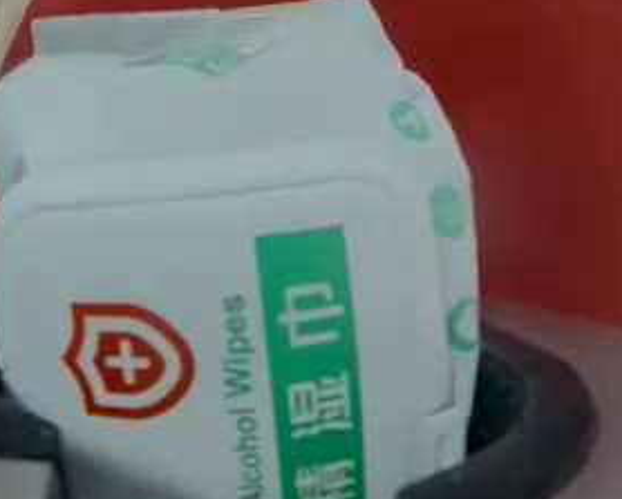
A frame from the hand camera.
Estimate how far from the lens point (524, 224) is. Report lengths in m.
0.216 m

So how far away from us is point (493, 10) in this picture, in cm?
22.0 cm

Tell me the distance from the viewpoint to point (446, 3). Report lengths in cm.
21.7 cm

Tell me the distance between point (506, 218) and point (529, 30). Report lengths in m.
0.161 m

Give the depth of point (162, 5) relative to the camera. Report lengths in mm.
199 mm

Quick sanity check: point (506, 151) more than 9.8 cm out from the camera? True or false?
true

